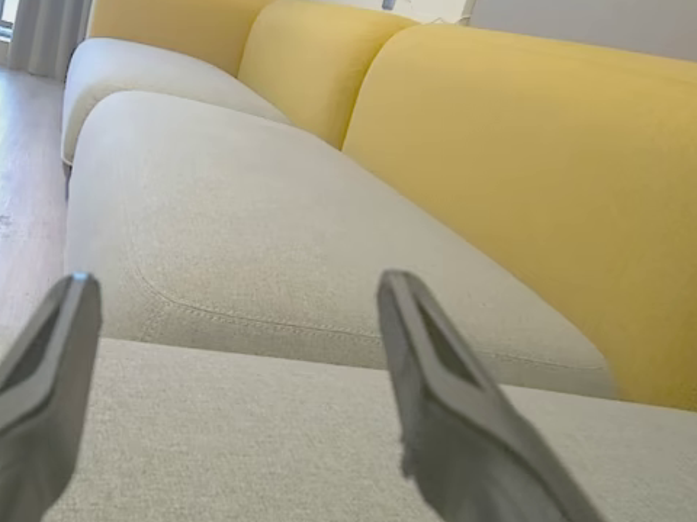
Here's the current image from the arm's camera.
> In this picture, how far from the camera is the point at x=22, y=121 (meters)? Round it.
2.35 m
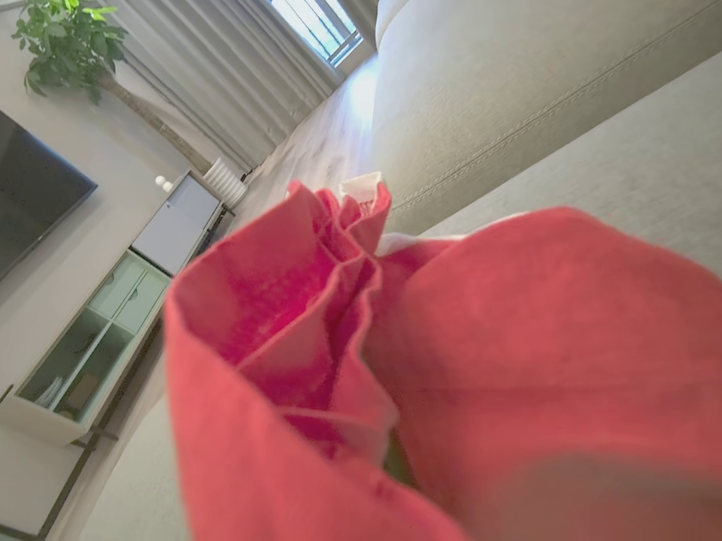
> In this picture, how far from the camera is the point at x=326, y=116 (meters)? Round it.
2.89 m
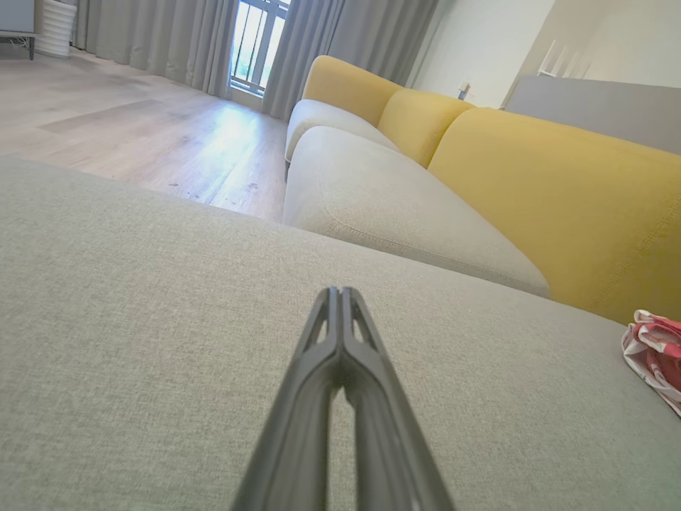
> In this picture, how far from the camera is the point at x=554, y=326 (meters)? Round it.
0.42 m
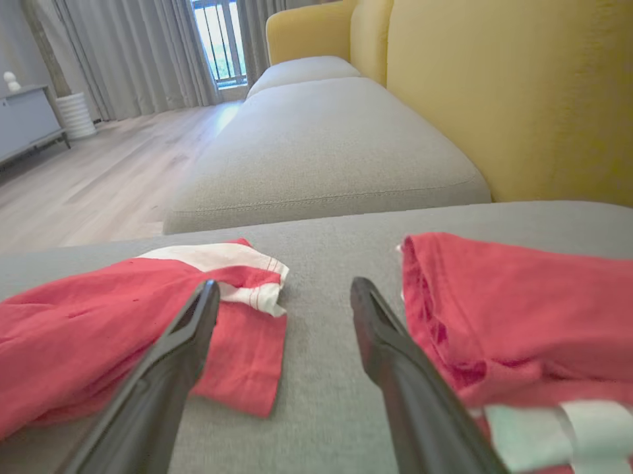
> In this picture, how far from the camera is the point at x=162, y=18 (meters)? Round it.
3.04 m
